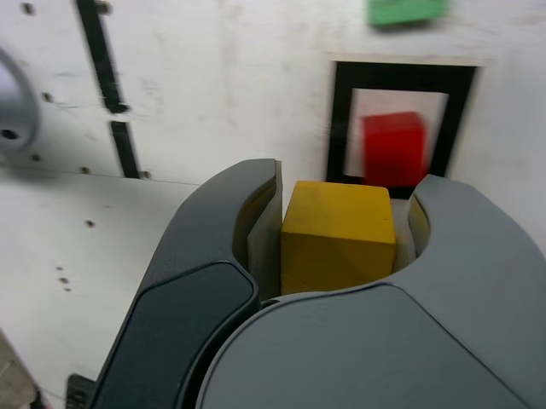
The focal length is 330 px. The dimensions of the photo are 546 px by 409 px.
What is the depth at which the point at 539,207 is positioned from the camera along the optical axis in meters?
0.258

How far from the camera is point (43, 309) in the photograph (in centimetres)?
46.8

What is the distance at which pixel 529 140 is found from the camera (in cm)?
23.4

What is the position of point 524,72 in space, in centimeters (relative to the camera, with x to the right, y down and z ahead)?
(16.4, -8.6, 21.3)

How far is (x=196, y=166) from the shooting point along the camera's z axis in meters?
0.297

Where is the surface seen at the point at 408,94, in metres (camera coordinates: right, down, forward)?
(0.097, -0.078, 0.233)

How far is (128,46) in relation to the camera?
9.88 inches

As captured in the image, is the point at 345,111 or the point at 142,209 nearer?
the point at 345,111

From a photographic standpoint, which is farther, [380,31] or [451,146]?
[451,146]

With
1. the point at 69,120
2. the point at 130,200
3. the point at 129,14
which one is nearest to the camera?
the point at 129,14

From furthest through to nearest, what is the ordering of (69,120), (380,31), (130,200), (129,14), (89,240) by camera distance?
(89,240)
(130,200)
(69,120)
(129,14)
(380,31)

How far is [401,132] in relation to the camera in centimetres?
21.3

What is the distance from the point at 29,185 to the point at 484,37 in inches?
16.57

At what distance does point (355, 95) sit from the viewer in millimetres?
240

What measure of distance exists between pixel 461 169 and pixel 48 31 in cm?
33.7

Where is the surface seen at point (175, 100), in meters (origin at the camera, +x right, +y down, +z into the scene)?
(-0.076, -0.084, 0.267)

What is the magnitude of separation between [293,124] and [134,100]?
5.23 inches

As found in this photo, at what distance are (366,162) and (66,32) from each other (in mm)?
246

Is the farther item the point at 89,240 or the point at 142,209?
the point at 89,240

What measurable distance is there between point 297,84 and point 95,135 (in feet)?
0.617

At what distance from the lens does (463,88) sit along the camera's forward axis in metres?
0.224

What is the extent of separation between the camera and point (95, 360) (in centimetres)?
51.3

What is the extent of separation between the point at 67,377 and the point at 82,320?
0.171 metres
